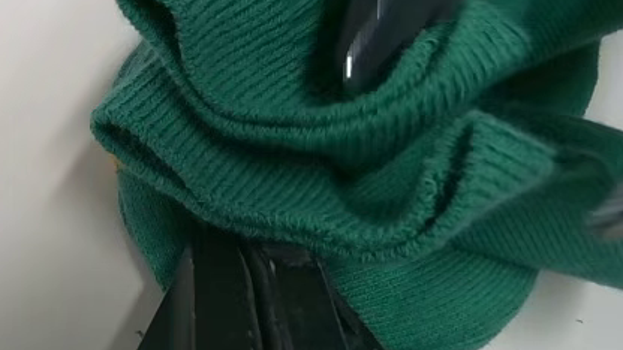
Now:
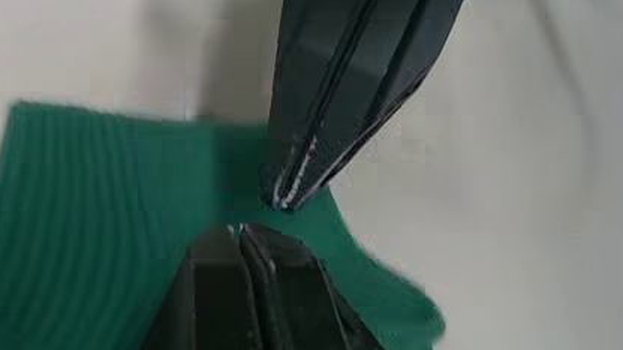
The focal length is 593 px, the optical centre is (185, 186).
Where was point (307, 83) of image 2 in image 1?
moved
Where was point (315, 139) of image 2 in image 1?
moved
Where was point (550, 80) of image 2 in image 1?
out of view
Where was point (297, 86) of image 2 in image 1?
moved
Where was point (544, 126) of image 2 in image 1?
out of view
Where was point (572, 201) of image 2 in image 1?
out of view
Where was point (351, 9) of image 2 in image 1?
moved
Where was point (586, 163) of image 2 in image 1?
out of view
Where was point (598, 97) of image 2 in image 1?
out of view
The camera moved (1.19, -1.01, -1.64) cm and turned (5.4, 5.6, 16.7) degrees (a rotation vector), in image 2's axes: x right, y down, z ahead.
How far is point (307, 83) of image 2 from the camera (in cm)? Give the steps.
Same point in image 1: it moved, so can't triangulate
Estimated depth ≈ 10.9 cm
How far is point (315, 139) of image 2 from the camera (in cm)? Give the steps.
Same point in image 1: it moved, so can't triangulate
Estimated depth ≈ 10.7 cm
